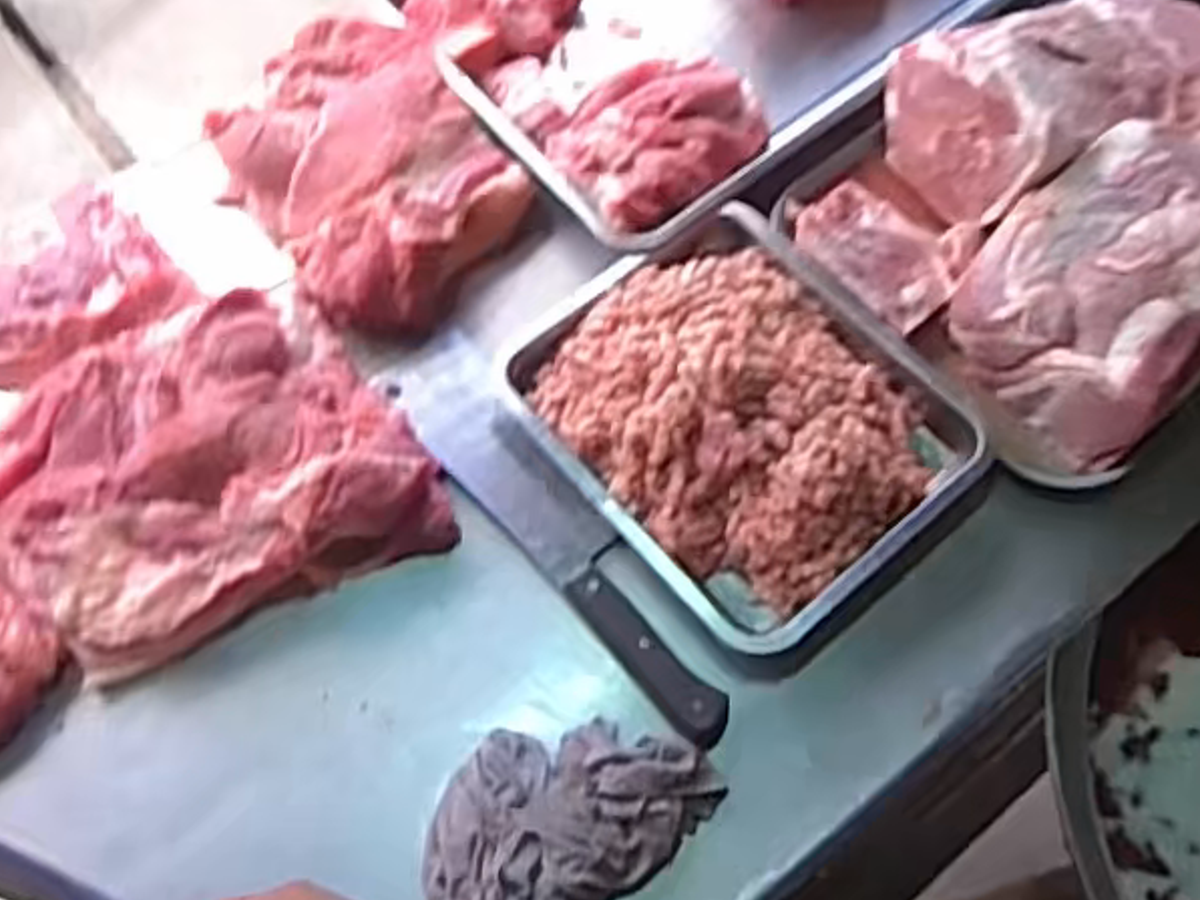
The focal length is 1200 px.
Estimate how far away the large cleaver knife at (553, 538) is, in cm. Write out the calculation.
Opposite edges: (417, 353), (712, 748)
Physical span parallel to the image plane ~ 35.3 cm
Apparent span = sqrt((712 - 417)**2 + (748 - 353)**2) = 493 px
Distance from the camera = focal length * physical span / apparent span = 1200 * 35.3 / 493 = 85.9 cm
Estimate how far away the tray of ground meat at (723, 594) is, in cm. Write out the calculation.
Opposite edges: (618, 261), (899, 573)
Physical span parallel to the image plane ~ 30.5 cm
Apparent span = sqrt((899 - 618)**2 + (573 - 261)**2) = 420 px
Distance from the camera = focal length * physical span / apparent span = 1200 * 30.5 / 420 = 87.1 cm
